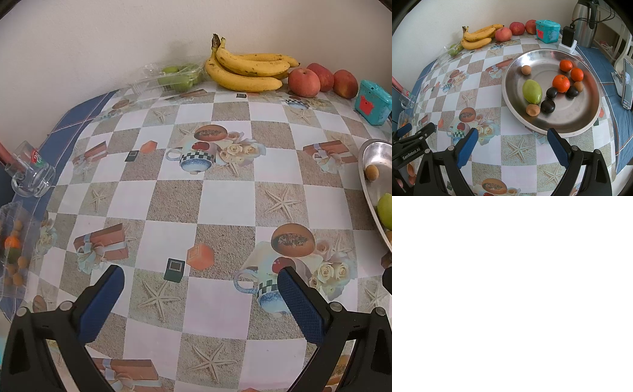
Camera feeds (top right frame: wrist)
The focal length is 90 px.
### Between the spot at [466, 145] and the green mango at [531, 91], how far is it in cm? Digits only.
13.8

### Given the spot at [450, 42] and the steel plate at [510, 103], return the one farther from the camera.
spot at [450, 42]

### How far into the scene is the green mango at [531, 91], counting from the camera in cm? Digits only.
16.7

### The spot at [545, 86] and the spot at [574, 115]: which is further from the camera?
spot at [545, 86]

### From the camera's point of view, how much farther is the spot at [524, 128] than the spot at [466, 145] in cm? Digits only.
9.7

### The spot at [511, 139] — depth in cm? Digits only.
16.9

